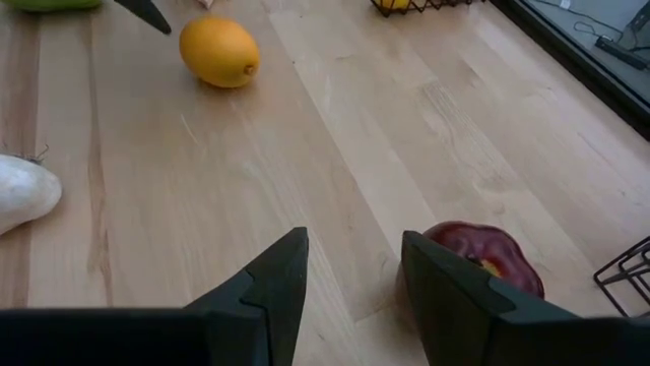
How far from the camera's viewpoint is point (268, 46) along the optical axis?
1.171 feet

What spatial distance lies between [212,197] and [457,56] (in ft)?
1.02

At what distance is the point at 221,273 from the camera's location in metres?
0.22

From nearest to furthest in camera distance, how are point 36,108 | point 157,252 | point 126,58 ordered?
point 157,252 < point 36,108 < point 126,58

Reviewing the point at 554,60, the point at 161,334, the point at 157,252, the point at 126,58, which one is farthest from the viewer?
the point at 554,60

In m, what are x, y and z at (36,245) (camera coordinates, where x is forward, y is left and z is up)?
(0.223, 0.199, -0.042)

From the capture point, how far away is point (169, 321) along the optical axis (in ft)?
0.11

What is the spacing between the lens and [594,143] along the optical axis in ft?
1.04

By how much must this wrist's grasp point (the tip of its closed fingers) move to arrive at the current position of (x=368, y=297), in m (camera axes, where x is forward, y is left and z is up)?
(0.113, -0.017, -0.058)

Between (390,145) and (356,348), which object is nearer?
(356,348)

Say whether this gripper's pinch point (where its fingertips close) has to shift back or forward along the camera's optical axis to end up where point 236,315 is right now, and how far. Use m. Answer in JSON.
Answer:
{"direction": "back", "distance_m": 0.066}

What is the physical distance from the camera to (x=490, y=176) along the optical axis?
28.7cm

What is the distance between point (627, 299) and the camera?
23.6 cm

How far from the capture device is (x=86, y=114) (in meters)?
0.29

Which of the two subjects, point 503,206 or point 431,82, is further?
point 431,82

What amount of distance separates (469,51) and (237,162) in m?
0.30

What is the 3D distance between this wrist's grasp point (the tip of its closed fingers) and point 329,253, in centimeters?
13.2

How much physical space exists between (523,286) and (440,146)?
0.17 m

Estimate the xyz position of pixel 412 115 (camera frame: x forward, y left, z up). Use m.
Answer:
(0.319, -0.083, 0.067)

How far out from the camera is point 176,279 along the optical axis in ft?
0.72

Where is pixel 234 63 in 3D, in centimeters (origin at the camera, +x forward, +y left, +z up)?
(28.4, 8.1, 10.5)

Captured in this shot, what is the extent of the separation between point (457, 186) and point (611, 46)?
239.9 cm

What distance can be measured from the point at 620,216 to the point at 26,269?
1.472 ft

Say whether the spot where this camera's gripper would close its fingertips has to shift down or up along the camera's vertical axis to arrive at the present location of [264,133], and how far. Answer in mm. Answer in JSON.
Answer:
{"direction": "up", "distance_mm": 64}

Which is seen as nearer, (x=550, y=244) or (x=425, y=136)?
(x=550, y=244)

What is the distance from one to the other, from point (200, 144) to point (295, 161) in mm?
82

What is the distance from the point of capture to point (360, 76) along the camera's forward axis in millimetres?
343
